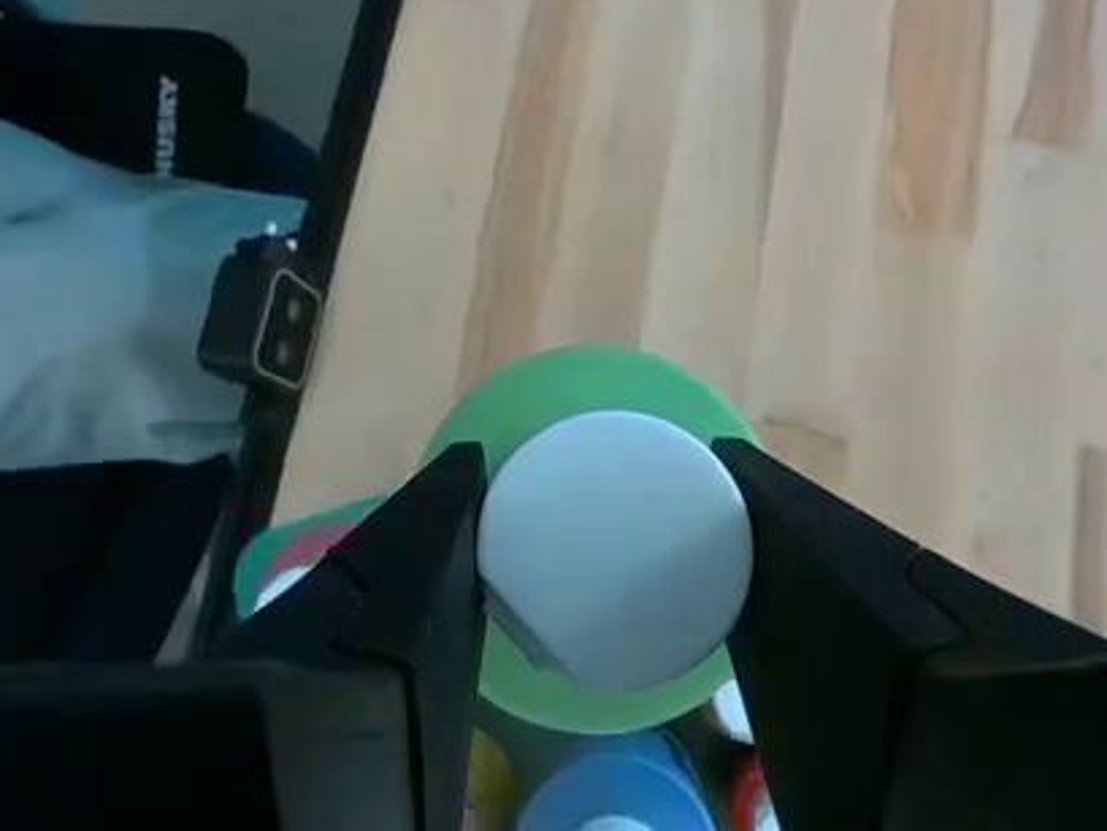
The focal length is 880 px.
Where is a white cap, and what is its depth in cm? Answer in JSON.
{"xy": [618, 531], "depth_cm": 8.7}
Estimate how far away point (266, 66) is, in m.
1.390
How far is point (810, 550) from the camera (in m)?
0.076
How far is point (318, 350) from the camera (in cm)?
39.1
